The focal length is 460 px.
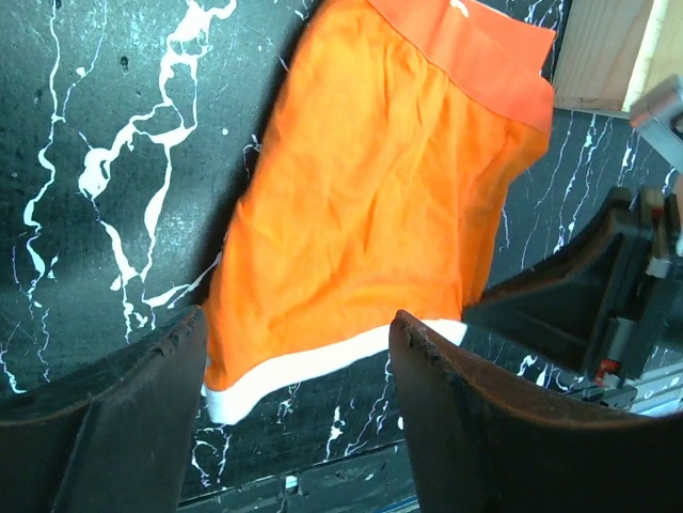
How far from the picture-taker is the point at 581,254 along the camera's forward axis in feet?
0.880

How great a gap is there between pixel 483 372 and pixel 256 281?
139mm

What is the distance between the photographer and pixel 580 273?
0.261 m

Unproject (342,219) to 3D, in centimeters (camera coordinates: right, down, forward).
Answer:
(0.0, -1.9, 23.9)

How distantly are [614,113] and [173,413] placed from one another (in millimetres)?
324

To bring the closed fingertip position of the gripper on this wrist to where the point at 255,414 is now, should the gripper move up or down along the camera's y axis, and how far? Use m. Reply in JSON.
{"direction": "down", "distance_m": 0.074}

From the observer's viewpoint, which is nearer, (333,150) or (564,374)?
(333,150)

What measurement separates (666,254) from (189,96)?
229mm

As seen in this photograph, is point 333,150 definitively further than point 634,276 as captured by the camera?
No

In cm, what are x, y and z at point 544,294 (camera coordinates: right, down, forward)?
(11.9, 2.2, 28.1)

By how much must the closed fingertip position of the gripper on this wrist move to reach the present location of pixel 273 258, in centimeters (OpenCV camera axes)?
(-1.8, -1.8, 7.1)

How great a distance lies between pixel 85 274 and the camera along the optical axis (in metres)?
0.188

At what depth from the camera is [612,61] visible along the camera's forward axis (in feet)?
0.959

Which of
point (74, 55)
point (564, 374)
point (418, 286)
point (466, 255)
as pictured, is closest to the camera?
point (74, 55)

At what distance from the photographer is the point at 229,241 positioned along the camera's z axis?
0.207 metres

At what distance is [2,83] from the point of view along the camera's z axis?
15.3cm

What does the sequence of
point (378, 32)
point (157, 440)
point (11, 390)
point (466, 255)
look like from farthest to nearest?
point (466, 255) → point (378, 32) → point (11, 390) → point (157, 440)

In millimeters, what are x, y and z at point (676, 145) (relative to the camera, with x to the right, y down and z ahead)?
(153, -51, 223)

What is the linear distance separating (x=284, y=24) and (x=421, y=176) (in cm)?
10.9

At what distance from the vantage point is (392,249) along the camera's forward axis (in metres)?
0.263

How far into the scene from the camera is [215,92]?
0.645 ft

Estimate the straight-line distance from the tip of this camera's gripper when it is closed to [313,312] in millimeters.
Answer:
92

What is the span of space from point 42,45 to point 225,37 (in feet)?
0.231

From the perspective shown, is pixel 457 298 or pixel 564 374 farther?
pixel 564 374

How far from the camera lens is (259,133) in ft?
0.704

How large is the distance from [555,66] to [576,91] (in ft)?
0.081

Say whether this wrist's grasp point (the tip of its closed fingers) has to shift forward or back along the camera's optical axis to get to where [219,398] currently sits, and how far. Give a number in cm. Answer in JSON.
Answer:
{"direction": "forward", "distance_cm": 6.0}
